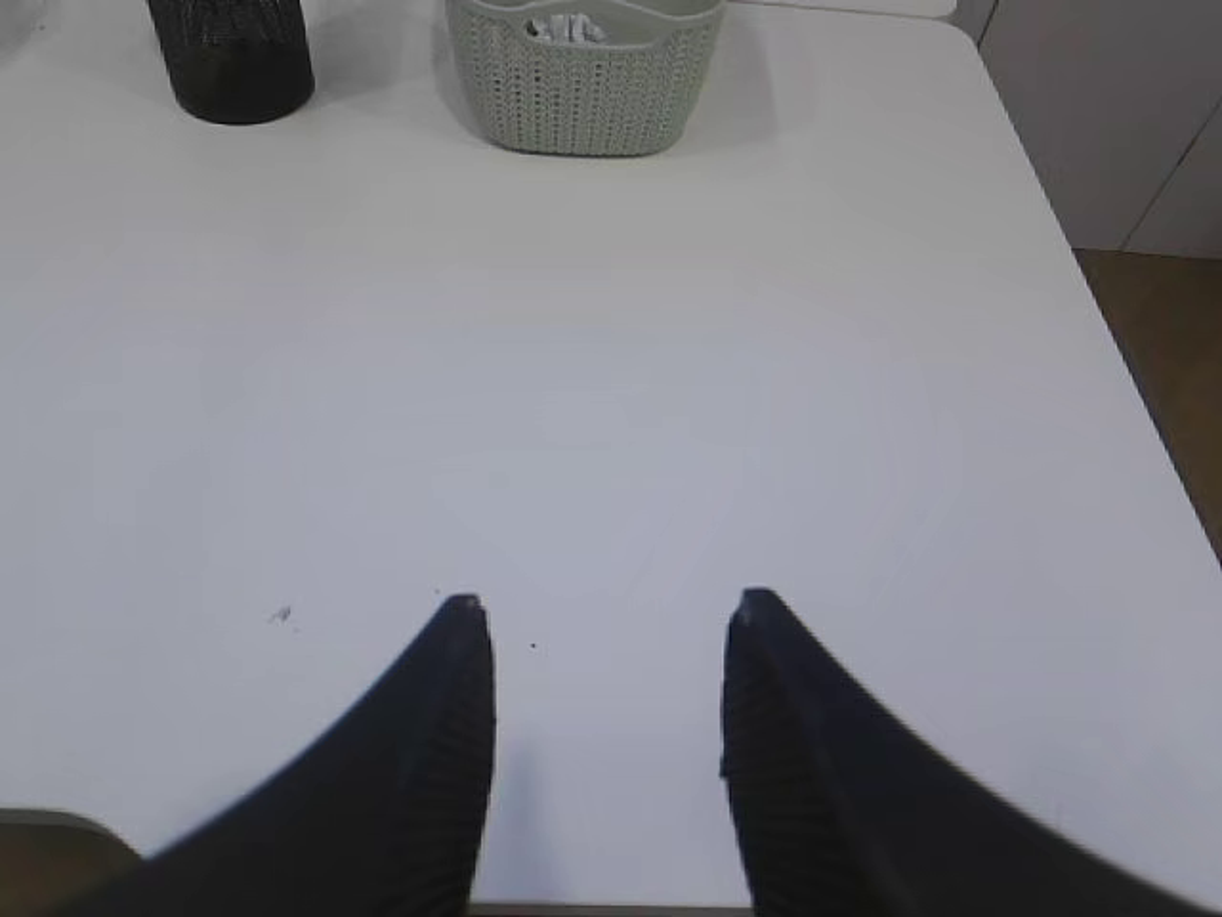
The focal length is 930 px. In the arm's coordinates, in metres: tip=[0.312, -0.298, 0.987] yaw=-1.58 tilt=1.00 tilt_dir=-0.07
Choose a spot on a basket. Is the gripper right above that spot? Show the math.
Basket: pixel (617, 94)
Where the gripper would land: (528, 868)
Gap right in the picture ≈ 0.036 m
Gap up in the picture ≈ 0.379 m
Picture right, in the arm's axes = (cos(yaw), sin(yaw)) = (cos(-1.58), sin(-1.58)) = (-0.009, -1.000)
Picture up, in the arm's axes = (-sin(yaw), cos(yaw)) = (1.000, -0.009)
Move = gap right * picture right + gap up * picture up = 0.036 * (-0.009, -1.000) + 0.379 * (1.000, -0.009) = (0.379, -0.039) m
New position = tip + move = (0.312, -0.298) + (0.379, -0.039) = (0.691, -0.337) m
Distance to move = sqrt(0.379^2 + (-0.039)^2) = 0.381 m
Lined up (within 0.02 m)? 0.381 >= 0.02, so no
